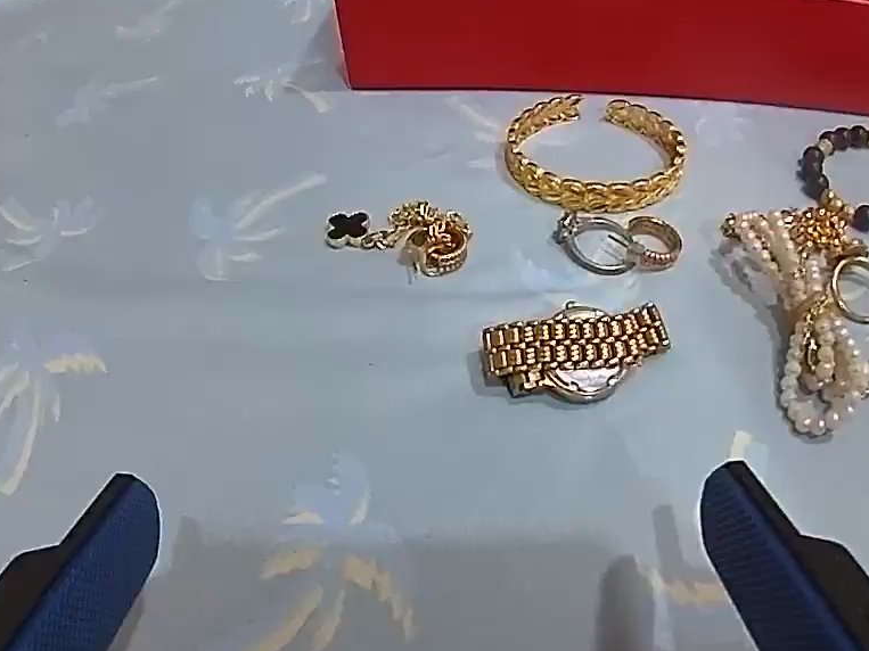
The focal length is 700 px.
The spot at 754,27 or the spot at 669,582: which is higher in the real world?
the spot at 754,27
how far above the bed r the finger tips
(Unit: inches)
0.7 in
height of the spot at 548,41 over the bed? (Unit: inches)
1.0 in
